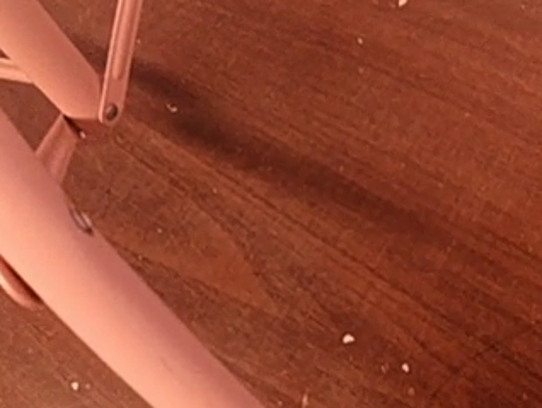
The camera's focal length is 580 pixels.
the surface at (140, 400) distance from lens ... 20.2 centimetres
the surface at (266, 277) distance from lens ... 20.8 centimetres
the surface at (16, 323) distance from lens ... 23.4 centimetres
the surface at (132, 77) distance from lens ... 27.5 centimetres
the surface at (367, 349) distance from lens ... 18.5 centimetres
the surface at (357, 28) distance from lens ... 24.7 centimetres
